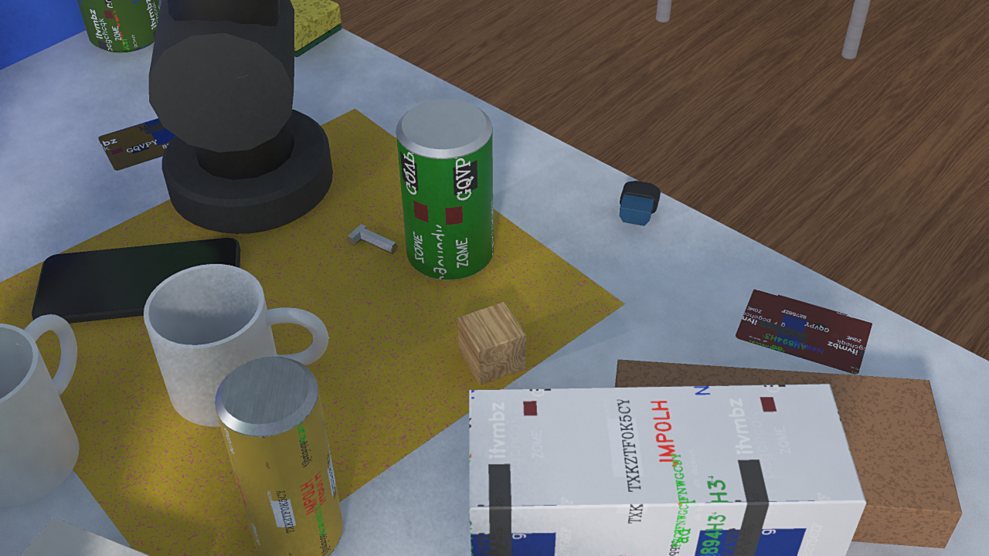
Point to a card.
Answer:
(805, 330)

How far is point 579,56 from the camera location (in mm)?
2180

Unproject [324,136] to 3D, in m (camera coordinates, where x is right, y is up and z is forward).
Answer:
(-0.137, 0.115, 0.889)

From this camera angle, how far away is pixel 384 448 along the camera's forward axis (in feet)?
2.31

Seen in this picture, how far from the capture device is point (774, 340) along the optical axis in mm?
770

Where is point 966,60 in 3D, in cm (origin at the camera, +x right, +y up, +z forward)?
(92.8, 42.7, 216.0)

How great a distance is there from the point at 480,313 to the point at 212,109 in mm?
243

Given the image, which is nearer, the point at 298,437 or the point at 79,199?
the point at 298,437

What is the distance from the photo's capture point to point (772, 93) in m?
2.08

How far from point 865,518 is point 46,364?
0.54m

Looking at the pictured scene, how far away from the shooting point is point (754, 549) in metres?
0.47

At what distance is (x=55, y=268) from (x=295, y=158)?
0.645ft

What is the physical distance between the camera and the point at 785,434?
46.7 centimetres

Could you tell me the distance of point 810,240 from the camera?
1787mm

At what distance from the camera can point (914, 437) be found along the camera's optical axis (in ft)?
2.17

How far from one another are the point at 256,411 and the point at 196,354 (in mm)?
130

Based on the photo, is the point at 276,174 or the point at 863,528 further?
the point at 276,174

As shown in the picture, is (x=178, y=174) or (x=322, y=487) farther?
(x=178, y=174)

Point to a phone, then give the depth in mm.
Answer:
(120, 277), 809 mm
